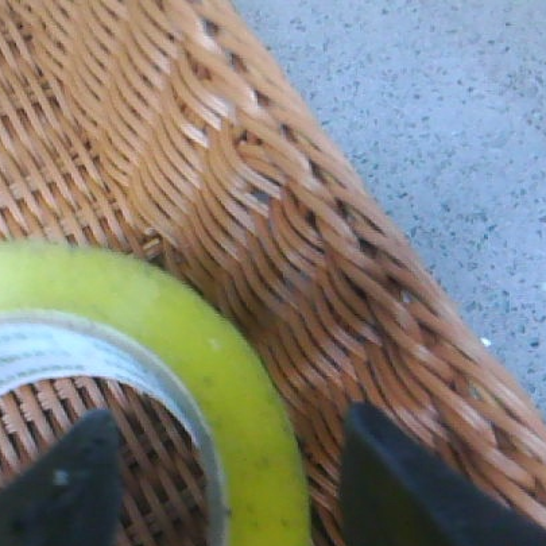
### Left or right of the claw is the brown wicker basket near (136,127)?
left

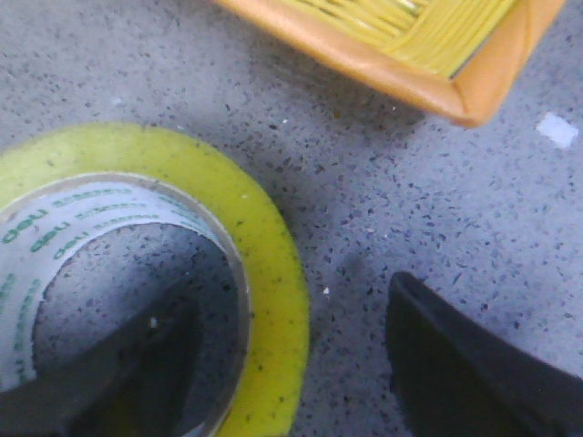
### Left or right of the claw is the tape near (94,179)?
left

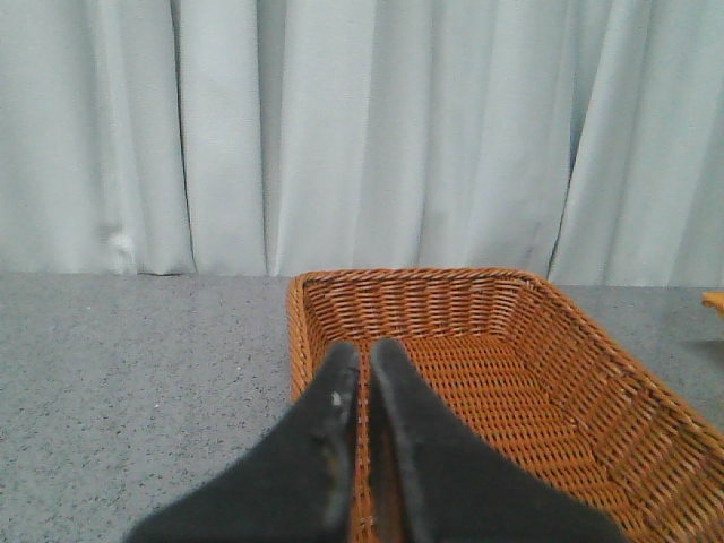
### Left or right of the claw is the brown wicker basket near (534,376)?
right

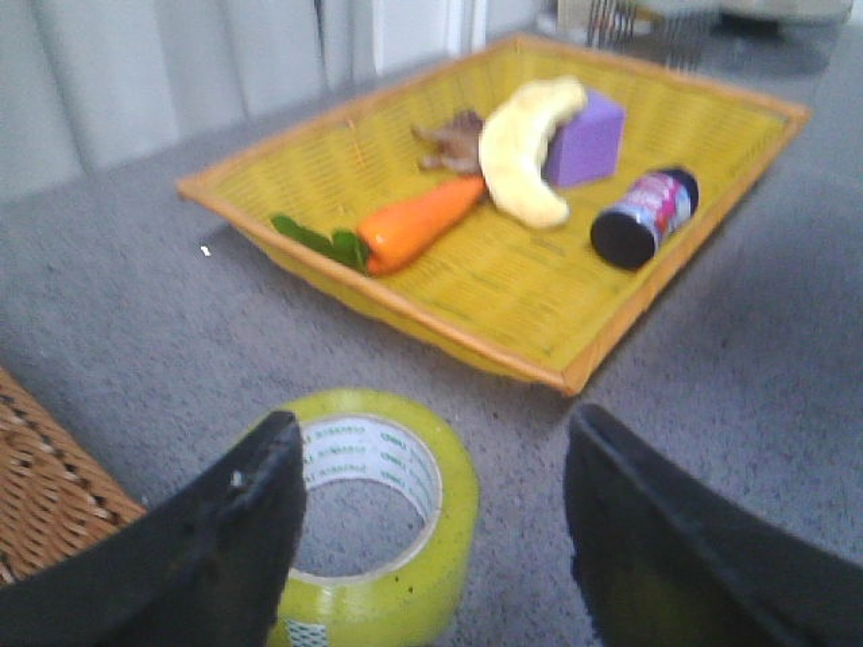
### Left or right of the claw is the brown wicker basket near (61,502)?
left

